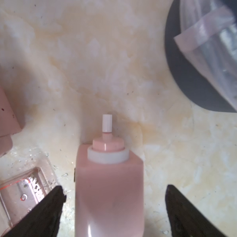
Prompt: What's the straight-line gap from fingertip to the pink pencil sharpener seen at (110, 185)?
Response: 6 mm

